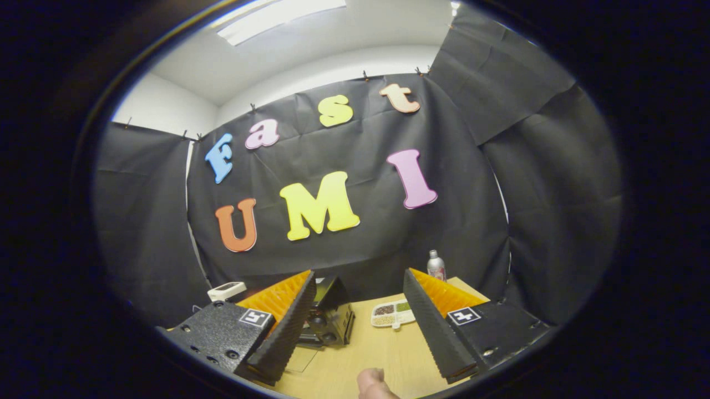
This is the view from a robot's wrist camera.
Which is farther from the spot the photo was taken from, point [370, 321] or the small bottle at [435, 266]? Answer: The small bottle at [435, 266].
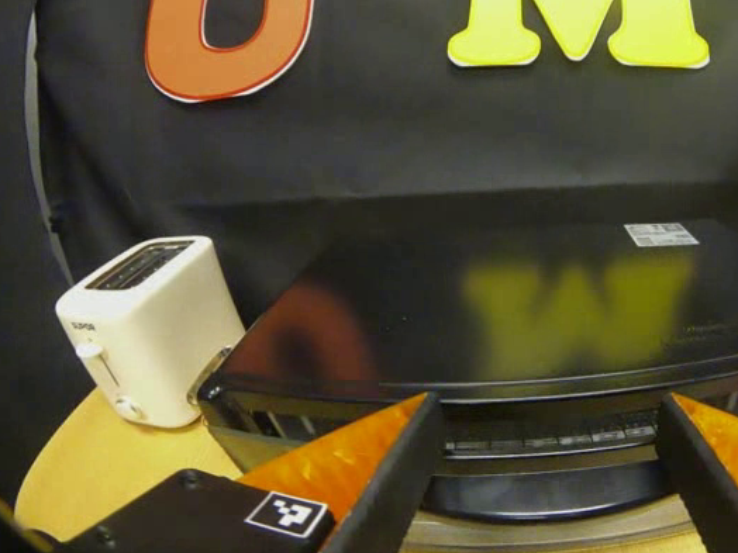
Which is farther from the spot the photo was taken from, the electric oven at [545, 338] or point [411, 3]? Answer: Point [411, 3].
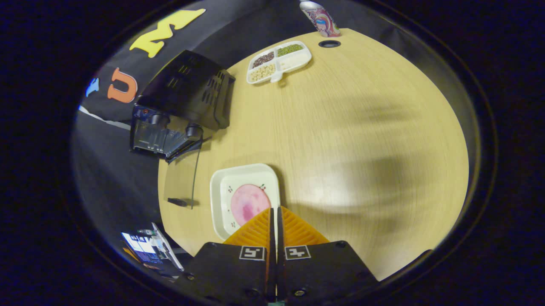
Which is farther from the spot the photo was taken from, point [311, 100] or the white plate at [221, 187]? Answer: The white plate at [221, 187].
